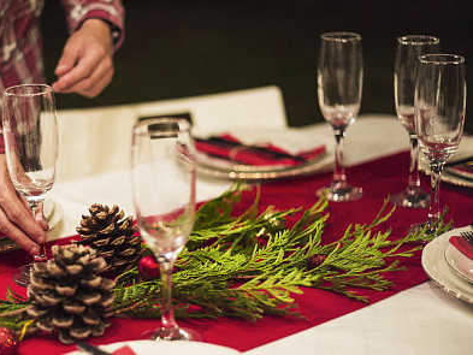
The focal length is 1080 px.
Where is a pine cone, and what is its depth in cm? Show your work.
Position in the image: (71, 294)
Edge pixels: (64, 246), (78, 338)
Size in pixels = √((78 - 64)² + (338 - 246)²) = 93 px
Actual size ≈ 9.7 cm
Distance from the camera = focal length · actual size / size in pixels = 1080 · 9.7 / 93 = 112.6 cm
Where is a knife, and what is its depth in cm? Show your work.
Position in the image: (252, 148)
Edge pixels: (195, 138), (306, 159)
Size in pixels = √((306 - 195)² + (159 - 138)²) = 113 px
Actual size ≈ 17.9 cm
Distance from the camera = focal length · actual size / size in pixels = 1080 · 17.9 / 113 = 171.1 cm
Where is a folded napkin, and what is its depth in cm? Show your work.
Position in the image: (256, 154)
Edge pixels: (195, 147), (318, 155)
Size in pixels = √((318 - 195)² + (155 - 147)²) = 123 px
Actual size ≈ 19.1 cm
Distance from the camera = focal length · actual size / size in pixels = 1080 · 19.1 / 123 = 167.7 cm
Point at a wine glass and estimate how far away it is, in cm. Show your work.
Position in the image: (164, 202)
Edge pixels: (161, 118), (171, 339)
Size in pixels = √((171 - 161)² + (339 - 118)²) = 221 px
Actual size ≈ 21.5 cm
Distance from the camera = focal length · actual size / size in pixels = 1080 · 21.5 / 221 = 105.1 cm
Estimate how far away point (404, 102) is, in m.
1.440
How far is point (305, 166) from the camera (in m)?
1.628
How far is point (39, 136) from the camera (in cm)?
123.7
